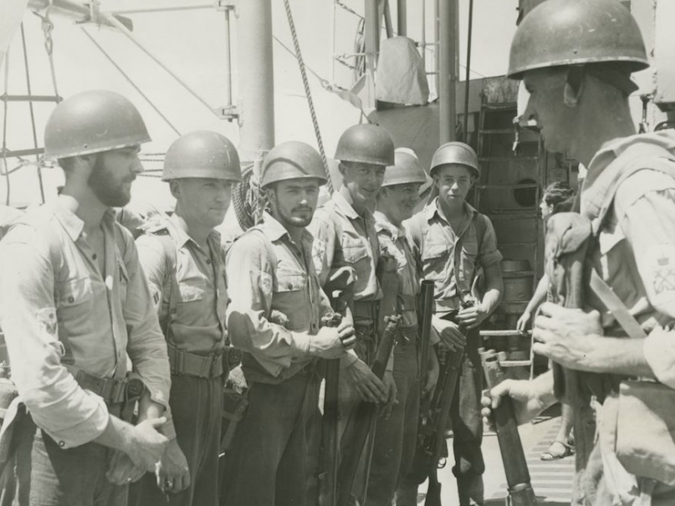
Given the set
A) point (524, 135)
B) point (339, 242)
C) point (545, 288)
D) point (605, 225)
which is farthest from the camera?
point (524, 135)

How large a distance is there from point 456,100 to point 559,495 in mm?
6669

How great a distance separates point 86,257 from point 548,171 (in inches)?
315

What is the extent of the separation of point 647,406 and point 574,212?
27.0 inches

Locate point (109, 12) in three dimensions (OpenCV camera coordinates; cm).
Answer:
(-261, -276, 1198)

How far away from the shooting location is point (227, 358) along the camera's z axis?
16.9ft

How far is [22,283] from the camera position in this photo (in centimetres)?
363

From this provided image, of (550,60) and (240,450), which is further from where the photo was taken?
(240,450)

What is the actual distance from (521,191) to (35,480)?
993 centimetres

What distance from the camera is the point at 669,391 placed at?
278 cm

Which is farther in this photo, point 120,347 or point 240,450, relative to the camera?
point 240,450

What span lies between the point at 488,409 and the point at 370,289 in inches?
119

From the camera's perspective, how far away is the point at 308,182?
5829 mm

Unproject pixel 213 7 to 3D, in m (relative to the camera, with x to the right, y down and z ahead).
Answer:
(-1.18, -2.33, 9.93)

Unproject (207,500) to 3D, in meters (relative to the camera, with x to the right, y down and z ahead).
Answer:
(-0.64, 1.22, 5.16)

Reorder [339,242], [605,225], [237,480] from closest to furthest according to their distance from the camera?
[605,225] → [237,480] → [339,242]

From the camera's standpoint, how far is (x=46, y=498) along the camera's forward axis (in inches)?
146

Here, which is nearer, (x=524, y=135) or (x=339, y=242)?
(x=339, y=242)

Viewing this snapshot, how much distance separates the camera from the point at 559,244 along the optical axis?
116 inches

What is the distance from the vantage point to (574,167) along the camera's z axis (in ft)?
35.5

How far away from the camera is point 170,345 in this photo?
488cm

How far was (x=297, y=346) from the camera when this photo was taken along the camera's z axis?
533cm

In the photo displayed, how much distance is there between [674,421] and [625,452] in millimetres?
155
